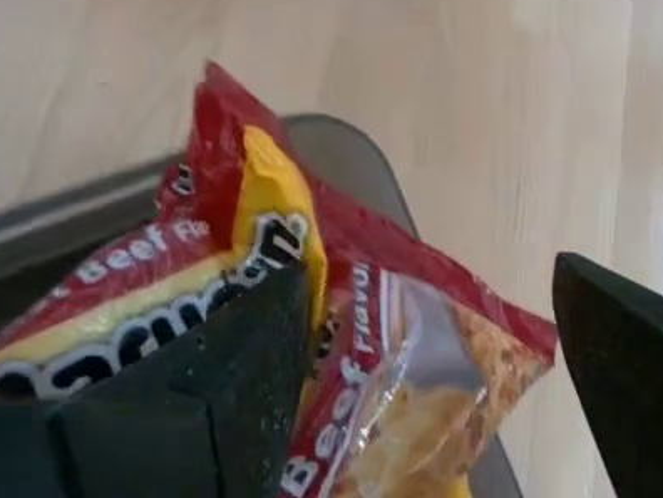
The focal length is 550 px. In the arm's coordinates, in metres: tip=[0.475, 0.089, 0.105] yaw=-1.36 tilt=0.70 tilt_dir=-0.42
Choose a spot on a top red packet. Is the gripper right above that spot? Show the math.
Top red packet: at (349, 332)
Going straight down, the gripper lands at: (392, 291)
Error right in the image ≈ -0.013 m
Error up in the image ≈ -0.008 m
Image right, in the arm's axes = (cos(yaw), sin(yaw)) = (cos(-1.36), sin(-1.36)) = (0.209, -0.978)
Image up, in the arm's axes = (-sin(yaw), cos(yaw)) = (0.978, 0.209)
Move = error right × image right + error up × image up = -0.013 × (0.209, -0.978) + (-0.008) × (0.978, 0.209) = (-0.011, 0.011) m
New position = tip + move = (0.475, 0.089) + (-0.011, 0.011) = (0.464, 0.100) m
Distance to move = √((-0.011)² + 0.011²) = 0.016 m
Lined up (within 0.02 m)? 0.016 < 0.02, so yes
